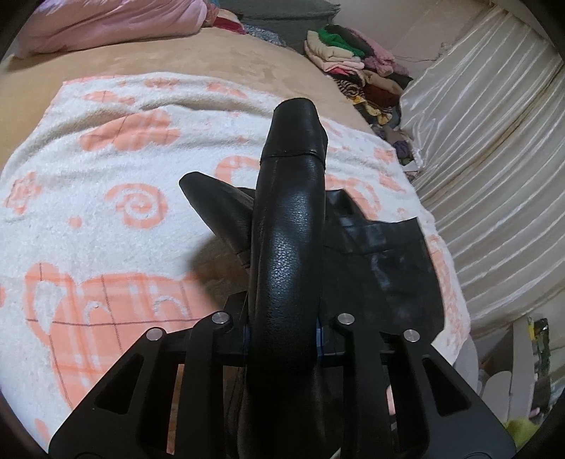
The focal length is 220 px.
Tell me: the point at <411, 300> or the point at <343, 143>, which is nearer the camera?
the point at <411, 300>
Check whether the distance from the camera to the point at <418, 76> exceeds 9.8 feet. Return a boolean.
false
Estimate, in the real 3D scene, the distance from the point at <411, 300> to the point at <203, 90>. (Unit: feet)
1.7 feet
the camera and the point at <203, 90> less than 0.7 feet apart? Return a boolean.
false
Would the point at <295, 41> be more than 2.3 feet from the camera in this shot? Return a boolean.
true
